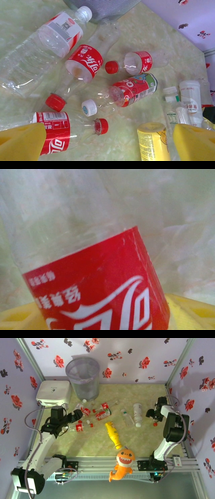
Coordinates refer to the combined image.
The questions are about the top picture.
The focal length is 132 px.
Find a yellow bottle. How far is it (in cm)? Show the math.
Location: (151, 142)
Opposite edges: (139, 144), (166, 140)
Apparent size = √((166 - 139)² + (144 - 140)²) = 27 px
Actual size ≈ 5.9 cm
Depth = focal length · actual size / apparent size = 132 · 5.9 / 27 = 28.8 cm
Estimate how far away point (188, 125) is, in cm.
8.8
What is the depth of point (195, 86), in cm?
47.1
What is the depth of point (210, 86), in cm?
76.0
